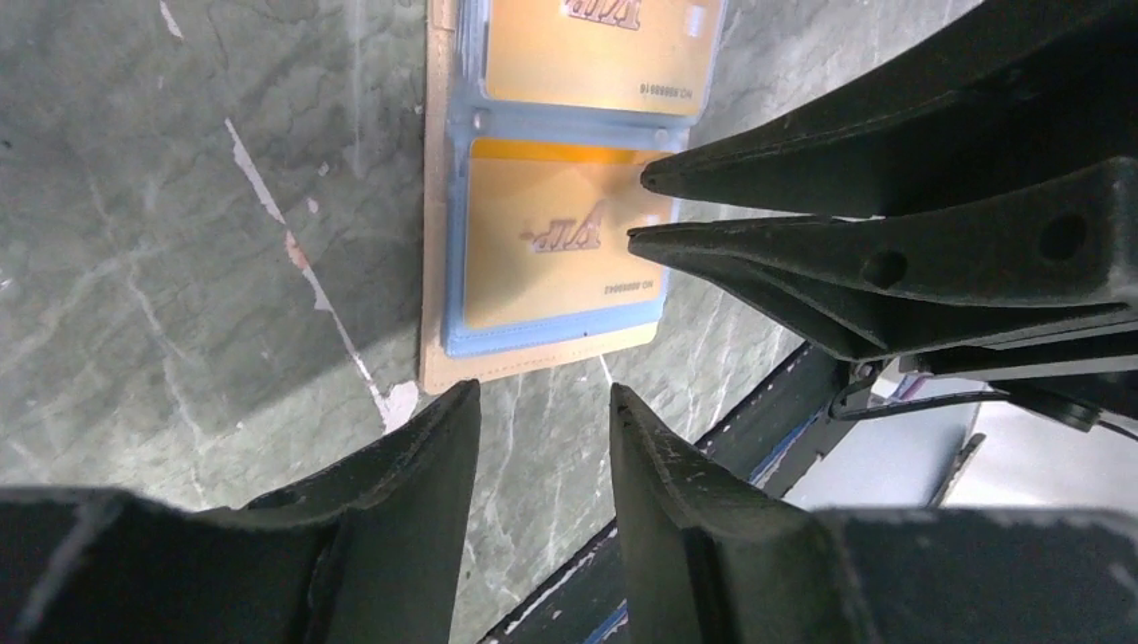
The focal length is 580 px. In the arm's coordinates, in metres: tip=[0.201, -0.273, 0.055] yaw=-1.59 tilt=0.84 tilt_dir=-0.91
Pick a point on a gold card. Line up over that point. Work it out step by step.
Gold card: at (613, 54)
Going straight down, the gripper lands at: (472, 349)
Error right in the picture ≈ 0.046 m
Error up in the picture ≈ 0.082 m
Picture right, in the arm's axes = (cos(yaw), sin(yaw)) = (cos(-1.59), sin(-1.59)) = (-0.019, -1.000)
Picture up, in the arm's axes = (-sin(yaw), cos(yaw)) = (1.000, -0.019)
Move = error right · picture right + error up · picture up = 0.046 · (-0.019, -1.000) + 0.082 · (1.000, -0.019) = (0.081, -0.048) m
New position = tip + move = (0.201, -0.273) + (0.081, -0.048) = (0.282, -0.321) m
Length of the move = √(0.081² + (-0.048)²) = 0.094 m
Already lined up (within 0.02 m)? 0.094 ≥ 0.02, so no
